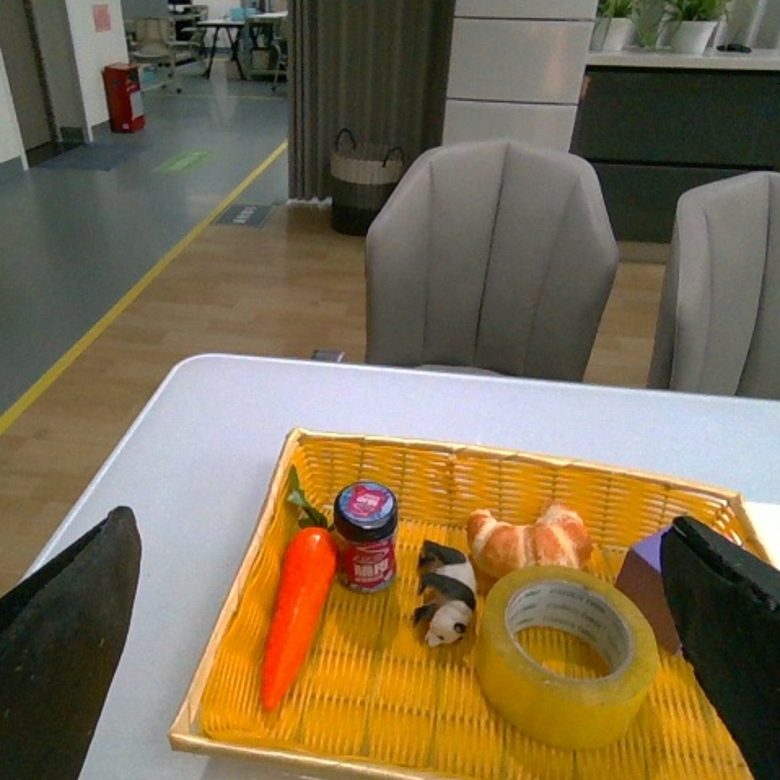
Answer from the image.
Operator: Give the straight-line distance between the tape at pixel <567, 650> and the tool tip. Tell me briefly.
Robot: roughly 16.9 inches
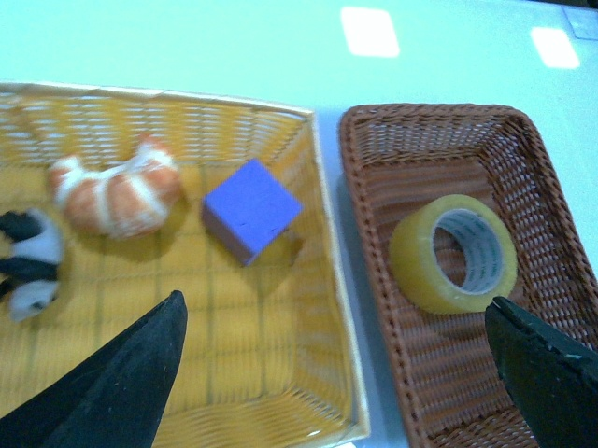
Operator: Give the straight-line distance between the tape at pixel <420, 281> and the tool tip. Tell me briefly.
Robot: roughly 9.7 inches
